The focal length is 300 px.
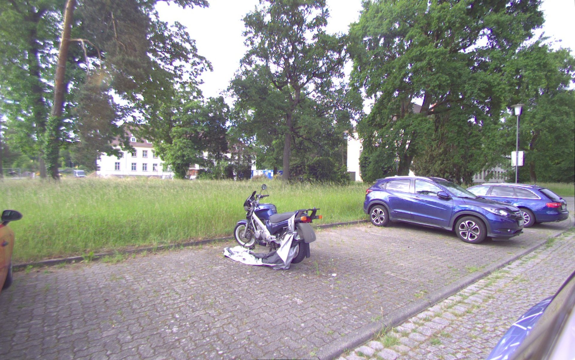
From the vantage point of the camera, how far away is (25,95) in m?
20.7

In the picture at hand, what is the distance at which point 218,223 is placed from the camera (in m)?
7.14

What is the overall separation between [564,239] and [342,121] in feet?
50.6

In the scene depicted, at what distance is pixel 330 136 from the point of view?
3061cm

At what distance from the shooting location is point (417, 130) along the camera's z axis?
83.2 ft

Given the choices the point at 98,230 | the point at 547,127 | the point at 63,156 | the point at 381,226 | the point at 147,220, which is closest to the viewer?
the point at 98,230

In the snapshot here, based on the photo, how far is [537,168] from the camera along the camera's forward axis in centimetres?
4832

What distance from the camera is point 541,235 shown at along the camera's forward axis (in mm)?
8440

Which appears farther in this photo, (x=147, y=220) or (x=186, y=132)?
(x=186, y=132)

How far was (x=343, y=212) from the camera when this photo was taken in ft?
33.6

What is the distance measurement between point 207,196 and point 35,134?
70.2 feet

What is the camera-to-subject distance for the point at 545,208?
32.4 feet

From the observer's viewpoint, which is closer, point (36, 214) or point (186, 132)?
point (36, 214)

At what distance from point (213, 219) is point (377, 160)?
25.5 meters

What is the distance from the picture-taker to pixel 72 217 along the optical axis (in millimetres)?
5741

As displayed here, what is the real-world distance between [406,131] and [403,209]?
65.1ft

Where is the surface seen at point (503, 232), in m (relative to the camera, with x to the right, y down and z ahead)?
(5.14, 1.25, 6.94)

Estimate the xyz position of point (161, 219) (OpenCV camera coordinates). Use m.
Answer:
(-2.68, 0.90, 6.54)

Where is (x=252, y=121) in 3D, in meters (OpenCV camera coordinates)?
(-2.65, -4.53, 25.31)

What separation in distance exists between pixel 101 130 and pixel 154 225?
1528 cm

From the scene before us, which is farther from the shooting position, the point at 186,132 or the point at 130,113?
the point at 186,132

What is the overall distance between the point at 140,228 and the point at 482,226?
25.8 feet

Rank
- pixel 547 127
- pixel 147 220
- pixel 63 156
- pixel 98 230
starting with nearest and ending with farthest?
pixel 98 230 < pixel 147 220 < pixel 63 156 < pixel 547 127
